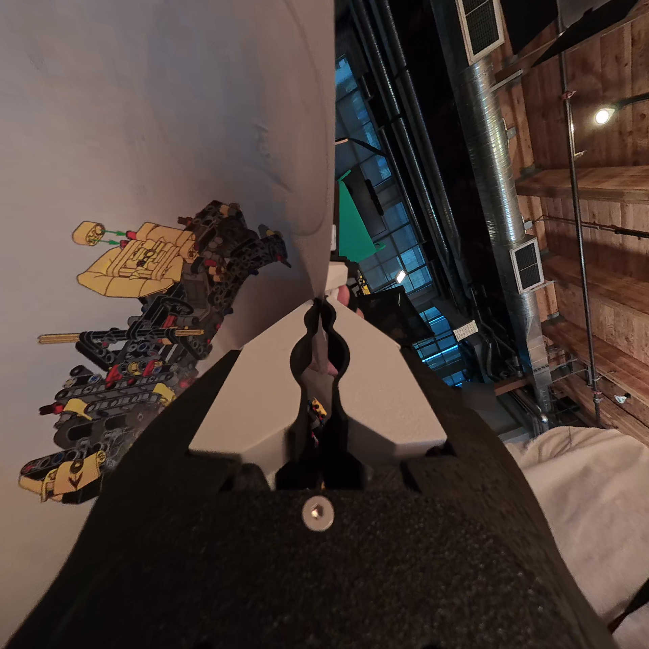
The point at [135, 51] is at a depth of 0.128 m.
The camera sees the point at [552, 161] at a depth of 3.292 m.
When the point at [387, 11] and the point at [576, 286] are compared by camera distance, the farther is the point at [387, 11].
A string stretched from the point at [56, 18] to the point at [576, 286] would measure 4.669 m.
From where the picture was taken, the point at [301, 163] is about 0.124 m away.
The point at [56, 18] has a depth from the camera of 0.124 m.
